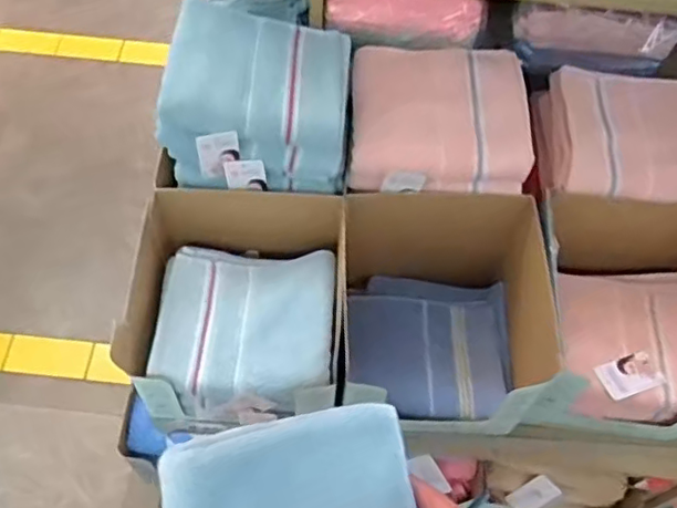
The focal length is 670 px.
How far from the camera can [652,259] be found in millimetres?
826

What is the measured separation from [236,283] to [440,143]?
10.31 inches

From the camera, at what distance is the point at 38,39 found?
2.262 m

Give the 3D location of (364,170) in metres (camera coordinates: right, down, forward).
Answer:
(0.027, -0.086, 0.726)

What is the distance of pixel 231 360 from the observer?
657 millimetres

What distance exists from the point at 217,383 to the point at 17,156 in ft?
5.730

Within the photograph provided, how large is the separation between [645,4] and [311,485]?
650 millimetres

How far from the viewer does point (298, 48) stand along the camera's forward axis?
72.7cm

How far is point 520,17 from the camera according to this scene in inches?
32.28

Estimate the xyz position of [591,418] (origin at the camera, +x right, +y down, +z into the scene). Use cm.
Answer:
(28.3, 18.7, 74.0)

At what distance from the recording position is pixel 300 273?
719 mm

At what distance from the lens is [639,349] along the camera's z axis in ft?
2.412

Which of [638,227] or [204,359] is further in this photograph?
[638,227]

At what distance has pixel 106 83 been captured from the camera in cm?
222.3

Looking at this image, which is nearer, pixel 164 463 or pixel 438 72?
pixel 164 463

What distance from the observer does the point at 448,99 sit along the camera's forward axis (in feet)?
2.359

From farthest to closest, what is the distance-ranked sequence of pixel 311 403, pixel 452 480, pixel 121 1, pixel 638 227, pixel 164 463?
pixel 121 1, pixel 452 480, pixel 638 227, pixel 311 403, pixel 164 463

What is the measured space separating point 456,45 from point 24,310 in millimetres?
1497

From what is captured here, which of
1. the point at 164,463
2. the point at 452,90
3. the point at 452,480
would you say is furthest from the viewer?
the point at 452,480

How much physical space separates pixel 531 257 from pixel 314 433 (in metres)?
0.418

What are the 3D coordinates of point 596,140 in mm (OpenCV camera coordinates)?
(283, -122, 756)

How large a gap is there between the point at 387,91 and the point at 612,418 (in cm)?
43.1

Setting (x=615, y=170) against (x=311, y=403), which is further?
(x=615, y=170)
